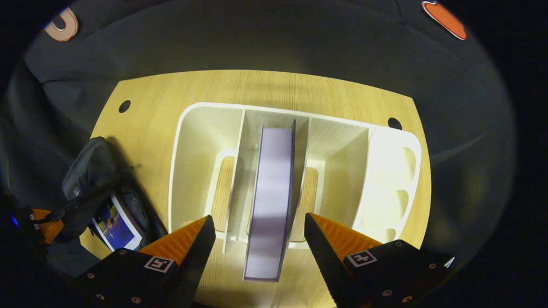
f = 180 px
The distance of the blue book @ (115, 226) from the cream bookshelf @ (207, 151) is about 0.338 metres.
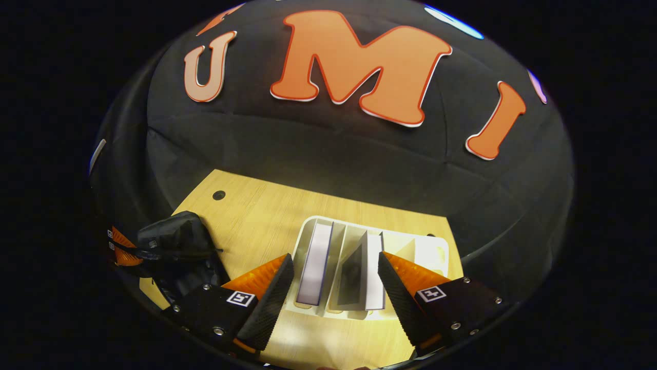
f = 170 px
The distance of the bookshelf @ (369, 242) from the spot at (313, 177) is about 0.359 metres.
